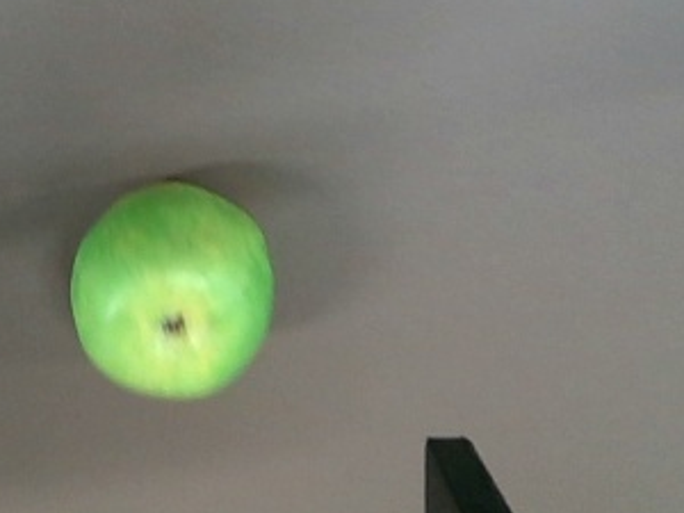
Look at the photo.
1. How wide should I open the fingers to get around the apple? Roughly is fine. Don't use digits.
Seventy-five millimetres.
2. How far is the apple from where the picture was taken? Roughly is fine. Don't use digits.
Three hundred fifteen millimetres.
